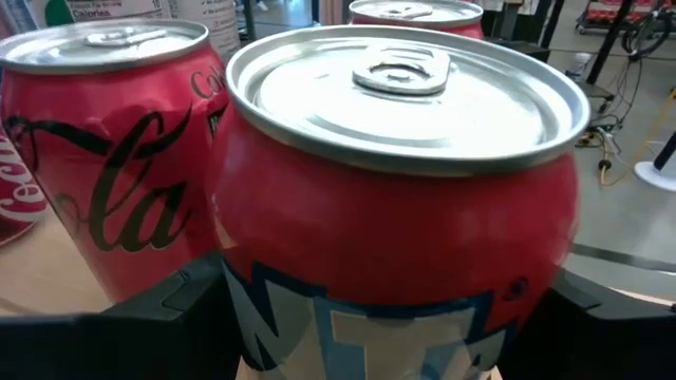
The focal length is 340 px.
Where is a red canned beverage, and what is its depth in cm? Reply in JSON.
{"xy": [393, 181], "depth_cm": 4.9}
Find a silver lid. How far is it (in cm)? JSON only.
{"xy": [393, 99], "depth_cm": 6.2}
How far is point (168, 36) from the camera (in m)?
0.10
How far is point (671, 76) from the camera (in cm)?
309.0
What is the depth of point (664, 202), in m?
1.79
